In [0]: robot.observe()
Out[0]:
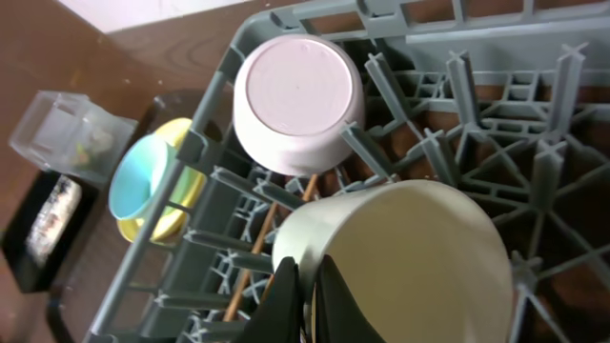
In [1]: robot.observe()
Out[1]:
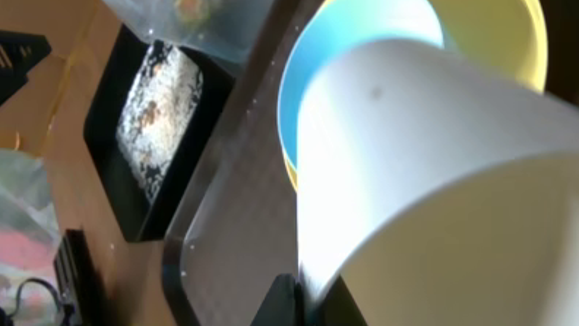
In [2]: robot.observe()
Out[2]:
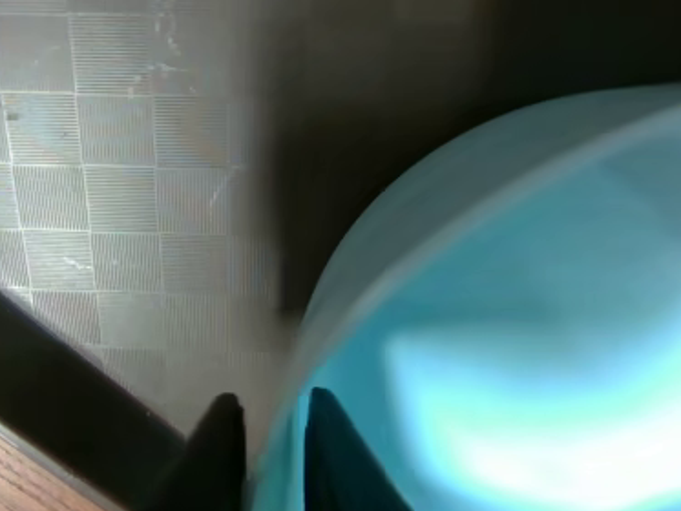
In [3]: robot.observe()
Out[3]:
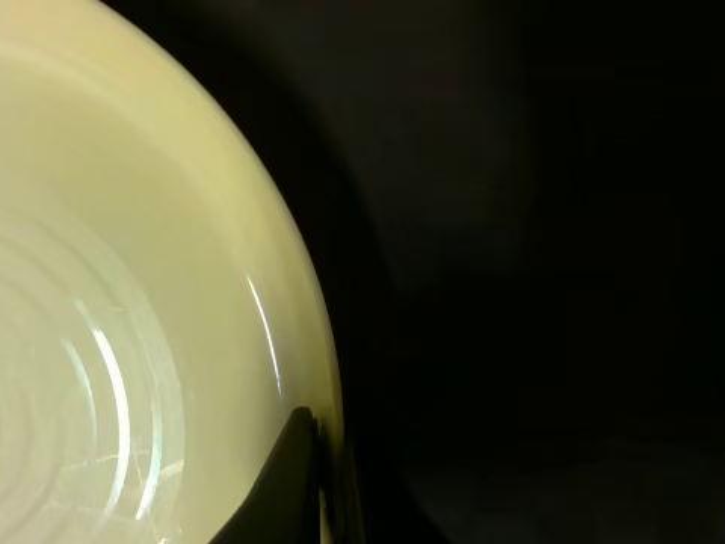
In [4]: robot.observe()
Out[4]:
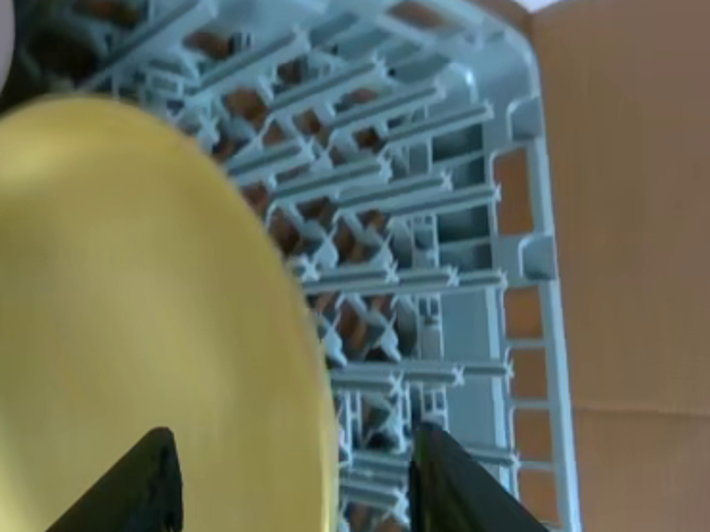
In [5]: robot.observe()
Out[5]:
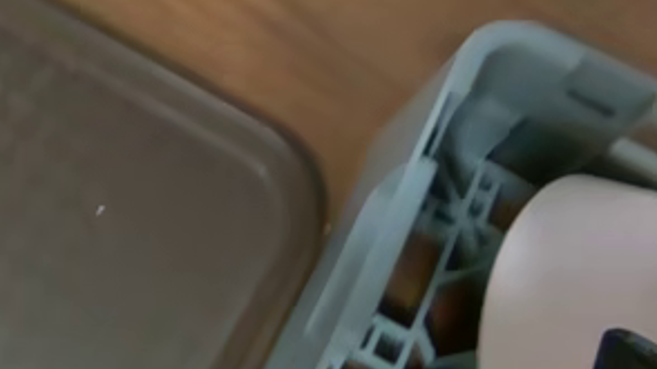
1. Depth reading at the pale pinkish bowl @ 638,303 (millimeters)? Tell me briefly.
The camera is 234 mm from the pale pinkish bowl @ 638,303.
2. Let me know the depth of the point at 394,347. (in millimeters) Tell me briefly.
Depth: 313 mm.
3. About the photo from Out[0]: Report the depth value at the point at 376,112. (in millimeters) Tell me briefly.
Maybe 290 mm.
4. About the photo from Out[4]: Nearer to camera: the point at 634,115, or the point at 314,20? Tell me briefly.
The closer one is the point at 314,20.
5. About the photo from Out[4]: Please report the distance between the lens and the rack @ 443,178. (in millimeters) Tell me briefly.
The depth is 399 mm.
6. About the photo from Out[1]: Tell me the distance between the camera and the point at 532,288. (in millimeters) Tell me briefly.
The camera is 133 mm from the point at 532,288.
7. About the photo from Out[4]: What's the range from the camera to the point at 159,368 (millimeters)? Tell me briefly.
162 mm, roughly.
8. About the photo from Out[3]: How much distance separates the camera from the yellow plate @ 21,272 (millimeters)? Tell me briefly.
The yellow plate @ 21,272 sits about 98 mm away.
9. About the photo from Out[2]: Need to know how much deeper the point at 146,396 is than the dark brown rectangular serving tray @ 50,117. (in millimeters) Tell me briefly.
Roughly 27 mm farther from the camera.
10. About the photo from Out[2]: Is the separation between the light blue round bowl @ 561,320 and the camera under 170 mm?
Yes.
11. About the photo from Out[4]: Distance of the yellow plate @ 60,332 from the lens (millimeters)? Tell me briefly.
I'd estimate 179 mm.
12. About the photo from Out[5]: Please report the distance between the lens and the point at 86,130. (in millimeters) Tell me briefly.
I'd estimate 323 mm.
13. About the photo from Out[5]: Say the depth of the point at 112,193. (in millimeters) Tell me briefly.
Maybe 317 mm.
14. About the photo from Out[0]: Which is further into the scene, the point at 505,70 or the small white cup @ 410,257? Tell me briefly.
The more distant is the point at 505,70.
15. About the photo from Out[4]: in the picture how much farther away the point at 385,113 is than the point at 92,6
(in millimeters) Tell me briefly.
That's about 119 mm.
